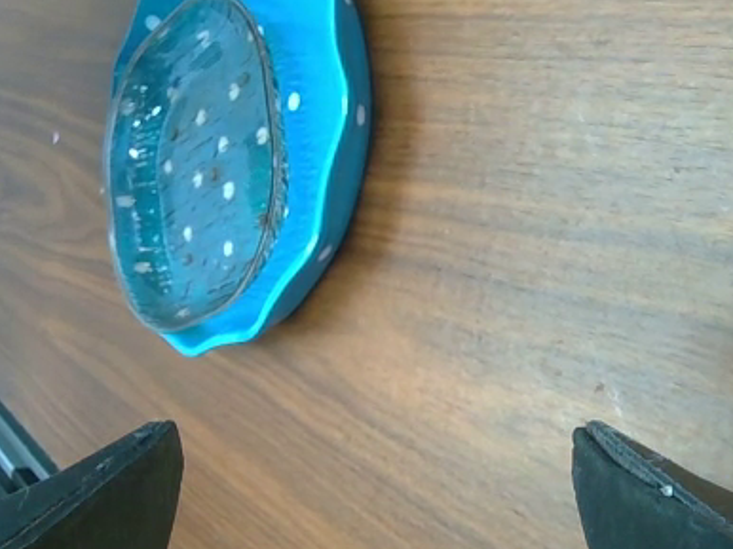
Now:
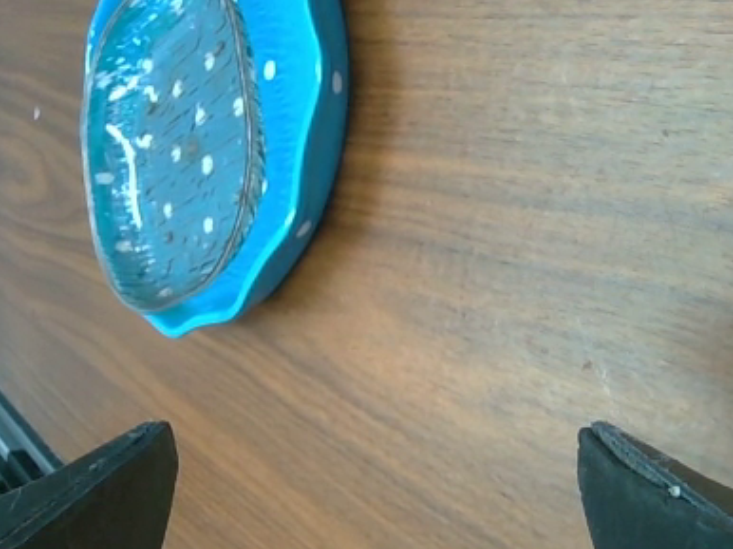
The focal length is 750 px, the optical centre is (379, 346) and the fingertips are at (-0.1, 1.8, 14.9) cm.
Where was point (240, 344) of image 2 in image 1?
[255, 365]
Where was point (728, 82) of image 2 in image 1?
out of view
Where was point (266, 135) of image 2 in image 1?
[290, 163]
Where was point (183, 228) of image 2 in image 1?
[202, 251]
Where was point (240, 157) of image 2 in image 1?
[263, 184]
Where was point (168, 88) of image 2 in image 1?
[191, 116]
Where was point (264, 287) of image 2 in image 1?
[283, 309]
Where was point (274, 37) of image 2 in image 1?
[298, 70]
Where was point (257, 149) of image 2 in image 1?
[281, 176]
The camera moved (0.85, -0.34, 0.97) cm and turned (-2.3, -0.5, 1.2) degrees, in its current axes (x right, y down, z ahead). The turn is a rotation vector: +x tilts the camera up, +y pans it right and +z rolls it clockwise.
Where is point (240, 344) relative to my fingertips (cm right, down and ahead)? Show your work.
Same point in image 1: (255, 365)
Lens distortion: small
Corrected for the turn = (255, 365) rotated by (2.3, 0.5, -1.2) degrees = (262, 337)
Shift in x = 262 - 240 = 22 px
Pixels from centre = 262 - 379 = -117 px
Depth = (focal length · move right - pixels from centre · move ahead) / shift = (750 · 0.85 - (-117) · 0.97) / 22 = (637.5 - (-113.49)) / 22 = 750.99 / 22 = 34.1 cm
Right of the camera = (x - centre x) · depth / focal length = (240 - 379) · 34.1 / 750 = -6.3 cm
Down from the camera = (y - centre y) · depth / focal length = (344 - 346) · 34.1 / 750 = -0.1 cm
From the fingertips = (right, down, depth) - fingertips = (-6.3, -0.1, 34.1) - (-0.1, 1.8, 14.9) = (-6.2, -1.9, 19.2) cm
If I closed now, would that point be between the fingertips? no
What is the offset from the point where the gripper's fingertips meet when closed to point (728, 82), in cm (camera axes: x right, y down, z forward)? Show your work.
Same point in image 1: out of view, so can't triangulate
Estimated depth ≈ 18.1 cm
Right of the camera = (x - centre x) · depth / focal length = (728 - 379) · 18.1 / 750 = 8.4 cm
Down from the camera = (y - centre y) · depth / focal length = (82 - 346) · 18.1 / 750 = -6.4 cm
From the fingertips = (right, down, depth) - fingertips = (8.4, -6.4, 18.1) - (-0.1, 1.8, 14.9) = (8.5, -8.2, 3.2) cm
If I closed now, would that point be between the fingertips? no
